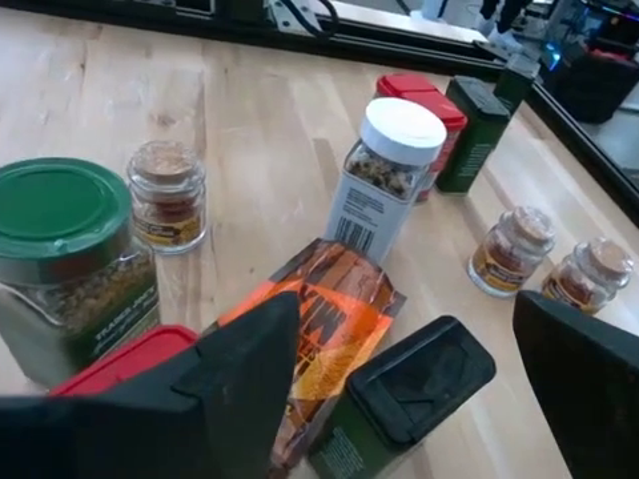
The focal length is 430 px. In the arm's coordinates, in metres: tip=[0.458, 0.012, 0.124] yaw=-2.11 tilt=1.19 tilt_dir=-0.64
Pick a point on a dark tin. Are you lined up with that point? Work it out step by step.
Dark tin: pixel (404, 391)
Going straight down, the gripper lands at: (357, 411)
Error right in the picture: about 0.016 m
Error up in the picture: about 0.007 m
Picture right, in the arm's axes = (cos(yaw), sin(yaw)) = (cos(-2.11), sin(-2.11)) = (-0.513, -0.858)
Picture up, in the arm's axes = (-sin(yaw), cos(yaw)) = (0.858, -0.513)
Move = error right * picture right + error up * picture up = 0.016 * (-0.513, -0.858) + 0.007 * (0.858, -0.513) = (-0.002, -0.017) m
Target = tip + move = (0.458, 0.012) + (-0.002, -0.017) = (0.456, -0.005) m
Length of the move = sqrt((-0.002)^2 + (-0.017)^2) = 0.017 m
Lined up (within 0.02 m)? 0.017 < 0.02, so yes
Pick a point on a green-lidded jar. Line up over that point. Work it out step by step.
Green-lidded jar: pixel (53, 260)
Going straight down, the gripper lands at: (357, 411)
Error right in the picture: about -0.097 m
Error up in the picture: about 0.016 m
Picture right, in the arm's axes = (cos(yaw), sin(yaw)) = (cos(-2.11), sin(-2.11)) = (-0.513, -0.858)
Picture up, in the arm's axes = (-sin(yaw), cos(yaw)) = (0.858, -0.513)
Move = error right * picture right + error up * picture up = -0.097 * (-0.513, -0.858) + 0.016 * (0.858, -0.513) = (0.063, 0.075) m
Target = tip + move = (0.458, 0.012) + (0.063, 0.075) = (0.521, 0.087) m
Length of the move = sqrt(0.063^2 + 0.075^2) = 0.098 m
Lined up before the move (within 0.02 m)? 0.098 >= 0.02, so no
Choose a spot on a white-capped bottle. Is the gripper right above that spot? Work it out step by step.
White-capped bottle: pixel (382, 173)
Going straight down, the gripper lands at: (357, 411)
Error right in the picture: about 0.007 m
Error up in the picture: about 0.123 m
Picture right, in the arm's axes = (cos(yaw), sin(yaw)) = (cos(-2.11), sin(-2.11)) = (-0.513, -0.858)
Picture up, in the arm's axes = (-sin(yaw), cos(yaw)) = (0.858, -0.513)
Move = error right * picture right + error up * picture up = 0.007 * (-0.513, -0.858) + 0.123 * (0.858, -0.513) = (0.102, -0.069) m
Target = tip + move = (0.458, 0.012) + (0.102, -0.069) = (0.560, -0.057) m
Length of the move = sqrt(0.102^2 + (-0.069)^2) = 0.123 m
Lined up (within 0.02 m)? 0.123 >= 0.02, so no
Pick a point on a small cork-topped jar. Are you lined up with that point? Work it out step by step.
Small cork-topped jar: pixel (167, 197)
Going straight down, the gripper lands at: (357, 411)
Error right in the picture: about -0.102 m
Error up in the picture: about 0.114 m
Picture right, in the arm's axes = (cos(yaw), sin(yaw)) = (cos(-2.11), sin(-2.11)) = (-0.513, -0.858)
Picture up, in the arm's axes = (-sin(yaw), cos(yaw)) = (0.858, -0.513)
Move = error right * picture right + error up * picture up = -0.102 * (-0.513, -0.858) + 0.114 * (0.858, -0.513) = (0.150, 0.029) m
Target = tip + move = (0.458, 0.012) + (0.150, 0.029) = (0.608, 0.041) m
Length of the move = sqrt(0.150^2 + 0.029^2) = 0.153 m
Lined up (within 0.02 m)? 0.153 >= 0.02, so no
